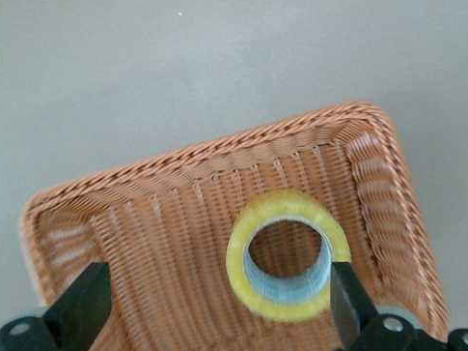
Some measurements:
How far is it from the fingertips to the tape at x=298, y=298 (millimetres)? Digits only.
207
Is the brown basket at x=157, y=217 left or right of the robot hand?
left
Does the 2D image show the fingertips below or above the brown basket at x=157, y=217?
below
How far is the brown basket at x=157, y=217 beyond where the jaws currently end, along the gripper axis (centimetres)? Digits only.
21.7
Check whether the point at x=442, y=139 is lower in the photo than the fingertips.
no
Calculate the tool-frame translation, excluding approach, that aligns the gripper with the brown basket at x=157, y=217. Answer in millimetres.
left by 80, then down by 47
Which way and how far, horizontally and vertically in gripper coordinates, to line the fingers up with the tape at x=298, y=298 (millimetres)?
right by 59, then down by 107
